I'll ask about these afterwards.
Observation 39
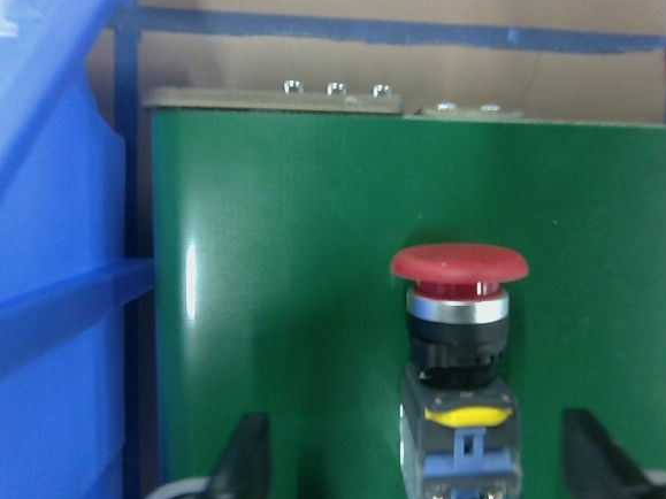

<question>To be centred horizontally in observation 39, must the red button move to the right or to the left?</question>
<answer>Left</answer>
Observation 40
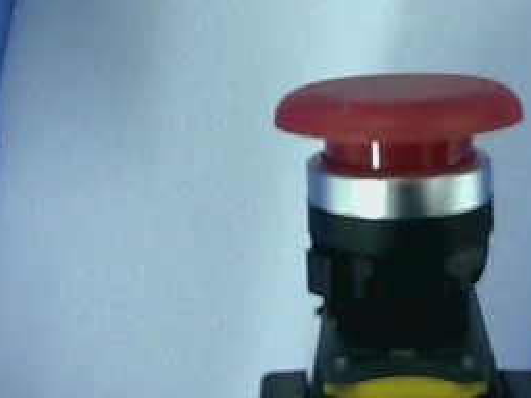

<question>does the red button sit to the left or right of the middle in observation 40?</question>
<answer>Right</answer>
